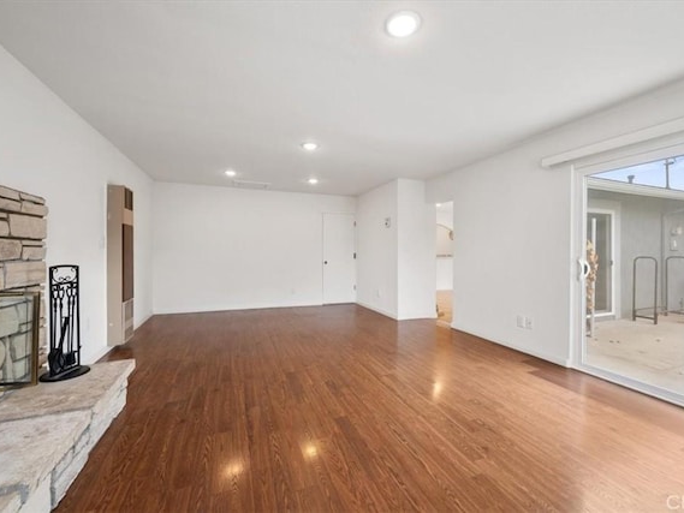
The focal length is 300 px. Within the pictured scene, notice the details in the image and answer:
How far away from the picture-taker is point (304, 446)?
180 centimetres

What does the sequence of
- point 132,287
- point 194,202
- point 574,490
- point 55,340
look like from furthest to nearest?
point 194,202 → point 132,287 → point 55,340 → point 574,490

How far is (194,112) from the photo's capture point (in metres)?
2.74

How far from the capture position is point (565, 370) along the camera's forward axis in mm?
2907

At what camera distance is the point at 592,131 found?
2719 mm

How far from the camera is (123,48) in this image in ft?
6.22

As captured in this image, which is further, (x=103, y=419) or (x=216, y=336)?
(x=216, y=336)

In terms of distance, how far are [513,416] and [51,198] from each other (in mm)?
3819

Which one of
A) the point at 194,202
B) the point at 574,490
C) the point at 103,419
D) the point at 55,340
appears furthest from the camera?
the point at 194,202

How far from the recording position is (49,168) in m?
2.40

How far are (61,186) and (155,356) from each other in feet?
6.14

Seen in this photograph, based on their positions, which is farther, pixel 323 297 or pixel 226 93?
pixel 323 297

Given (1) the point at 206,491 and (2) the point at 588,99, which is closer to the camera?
(1) the point at 206,491

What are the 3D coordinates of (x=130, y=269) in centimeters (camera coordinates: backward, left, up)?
(-394, 269, -17)

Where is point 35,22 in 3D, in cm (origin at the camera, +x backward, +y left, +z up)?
(-169, 166, 127)

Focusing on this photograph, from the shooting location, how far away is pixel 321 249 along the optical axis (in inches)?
258

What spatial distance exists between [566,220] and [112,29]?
152 inches

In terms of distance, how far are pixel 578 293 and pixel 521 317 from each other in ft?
2.29

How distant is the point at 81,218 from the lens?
9.52 feet

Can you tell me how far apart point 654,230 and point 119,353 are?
17.7 feet

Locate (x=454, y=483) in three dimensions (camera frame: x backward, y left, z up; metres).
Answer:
(-1.50, -0.57, -1.13)

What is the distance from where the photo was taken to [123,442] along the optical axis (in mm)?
1859

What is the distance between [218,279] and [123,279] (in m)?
2.27
